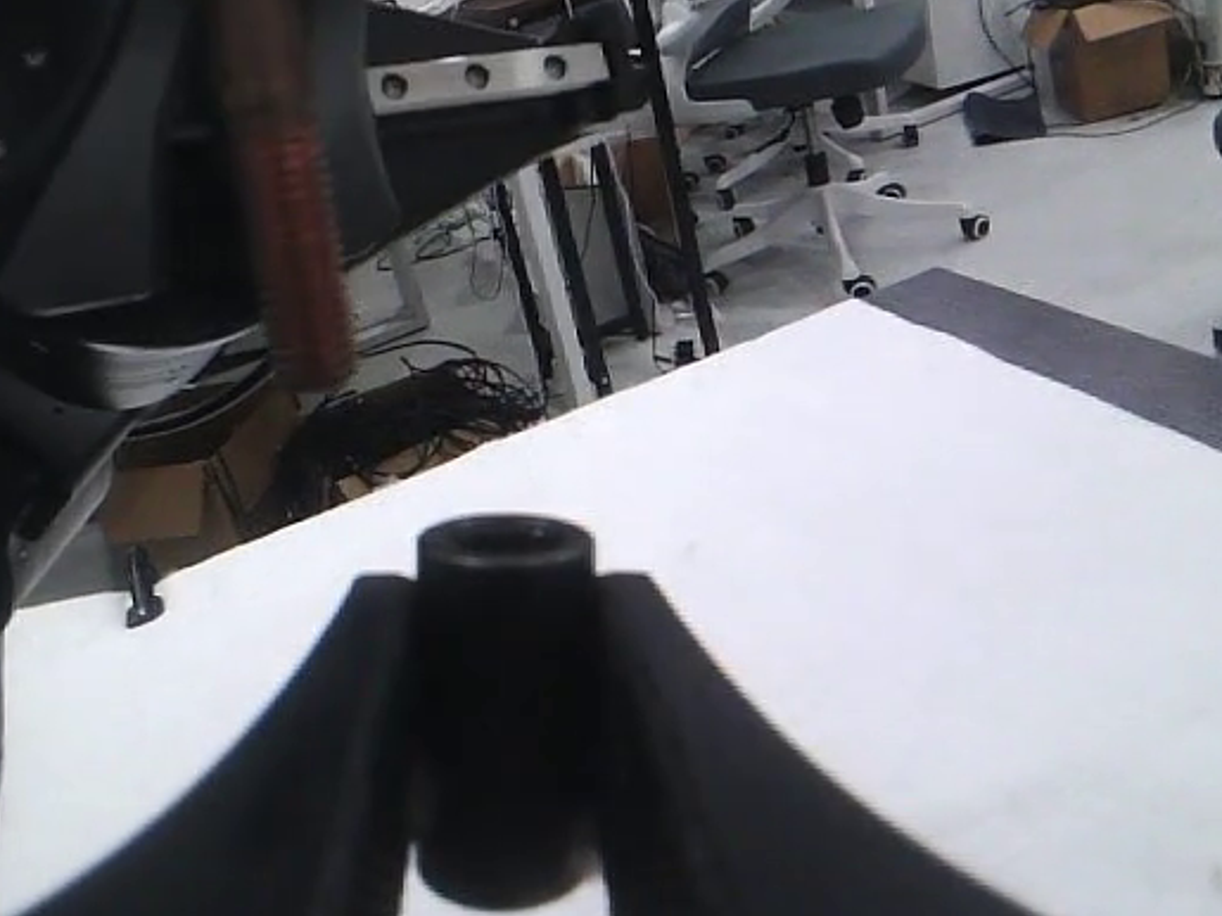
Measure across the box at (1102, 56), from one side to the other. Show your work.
True span ≈ 31.5 cm
Edges: (1097, 4), (1110, 117)
Span in pixels = √((1110 - 1097)² + (117 - 4)²) = 114 px
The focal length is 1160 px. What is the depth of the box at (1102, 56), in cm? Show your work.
Distance from the camera = focal length × true span / span in pixels = 1160 × 31.5 / 114 = 320.5 cm
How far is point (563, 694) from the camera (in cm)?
10.7
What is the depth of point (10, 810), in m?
0.564
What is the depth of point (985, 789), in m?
0.427
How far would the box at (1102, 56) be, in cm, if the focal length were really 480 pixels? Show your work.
Distance from the camera = focal length × true span / span in pixels = 480 × 31.5 / 114 = 132.6 cm
